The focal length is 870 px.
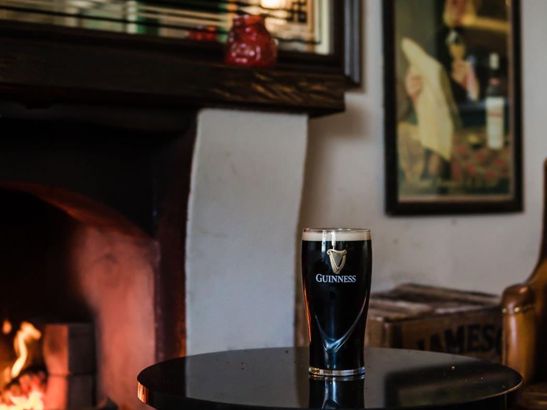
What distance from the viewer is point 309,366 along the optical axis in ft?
4.27

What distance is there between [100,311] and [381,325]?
0.84m

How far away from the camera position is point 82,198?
2207 mm

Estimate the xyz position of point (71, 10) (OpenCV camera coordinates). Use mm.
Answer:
(-645, -621, 2793)

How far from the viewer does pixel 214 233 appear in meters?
2.20

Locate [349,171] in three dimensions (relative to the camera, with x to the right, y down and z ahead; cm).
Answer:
(24, -10, 270)

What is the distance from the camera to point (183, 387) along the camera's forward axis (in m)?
1.16

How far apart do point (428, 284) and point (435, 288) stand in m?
0.18

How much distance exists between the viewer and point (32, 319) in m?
2.51

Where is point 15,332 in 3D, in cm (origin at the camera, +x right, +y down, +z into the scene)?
(-74, 37, 249)

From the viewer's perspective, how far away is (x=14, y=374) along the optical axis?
97.2 inches

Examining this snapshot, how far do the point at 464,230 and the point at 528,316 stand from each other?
3.72 feet

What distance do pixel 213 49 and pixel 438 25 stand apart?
3.51ft

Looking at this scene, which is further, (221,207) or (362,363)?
(221,207)

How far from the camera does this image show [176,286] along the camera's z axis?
2212mm

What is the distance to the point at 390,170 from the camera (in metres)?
2.77

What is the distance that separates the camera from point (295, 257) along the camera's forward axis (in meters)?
2.39

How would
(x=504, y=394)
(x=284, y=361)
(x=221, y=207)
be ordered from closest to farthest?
(x=504, y=394), (x=284, y=361), (x=221, y=207)

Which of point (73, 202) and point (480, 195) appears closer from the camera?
point (73, 202)

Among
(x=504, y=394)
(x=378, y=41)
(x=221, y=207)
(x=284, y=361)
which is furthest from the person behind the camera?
(x=378, y=41)

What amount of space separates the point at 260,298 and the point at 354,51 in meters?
0.84

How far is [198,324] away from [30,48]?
79cm

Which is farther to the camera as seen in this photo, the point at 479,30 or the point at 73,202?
the point at 479,30
